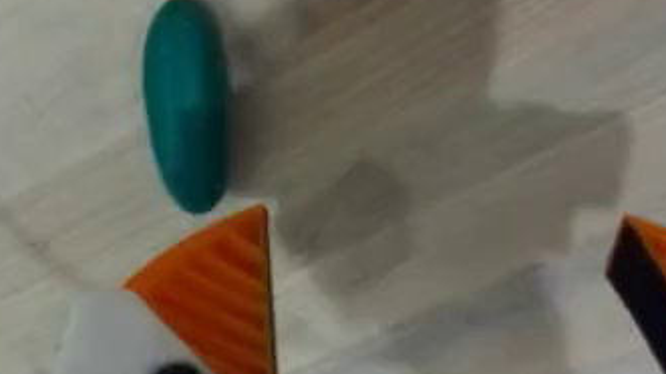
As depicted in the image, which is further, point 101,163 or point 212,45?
point 101,163

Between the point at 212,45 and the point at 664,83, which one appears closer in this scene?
the point at 212,45

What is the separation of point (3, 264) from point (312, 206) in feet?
0.489

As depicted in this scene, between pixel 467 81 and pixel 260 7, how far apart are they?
0.092m

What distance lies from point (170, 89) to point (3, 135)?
9.1 centimetres

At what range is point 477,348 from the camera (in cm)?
35.3

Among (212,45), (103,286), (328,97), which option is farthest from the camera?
(103,286)

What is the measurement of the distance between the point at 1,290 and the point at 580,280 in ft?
0.889

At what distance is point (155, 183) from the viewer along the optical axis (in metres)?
0.324

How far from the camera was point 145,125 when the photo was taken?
31.6cm

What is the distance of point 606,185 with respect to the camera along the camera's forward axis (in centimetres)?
33.0

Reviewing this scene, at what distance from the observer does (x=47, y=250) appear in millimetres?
332

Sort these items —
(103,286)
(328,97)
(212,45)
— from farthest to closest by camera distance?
(103,286) → (328,97) → (212,45)

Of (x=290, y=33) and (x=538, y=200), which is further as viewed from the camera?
(x=538, y=200)

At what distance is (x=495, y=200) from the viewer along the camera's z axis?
1.085 feet

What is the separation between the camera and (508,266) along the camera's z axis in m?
0.340

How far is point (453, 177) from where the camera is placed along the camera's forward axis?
1.074ft

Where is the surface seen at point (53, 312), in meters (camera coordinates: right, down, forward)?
(-0.135, 0.061, 0.342)

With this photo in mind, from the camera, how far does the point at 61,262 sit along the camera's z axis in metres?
0.334

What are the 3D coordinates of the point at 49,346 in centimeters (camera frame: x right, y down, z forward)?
(-13.9, 7.8, 34.7)

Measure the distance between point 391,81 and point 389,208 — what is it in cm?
5.7

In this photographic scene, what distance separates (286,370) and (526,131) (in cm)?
15.8

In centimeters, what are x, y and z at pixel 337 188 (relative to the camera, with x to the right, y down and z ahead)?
(0.1, 0.1, 32.7)
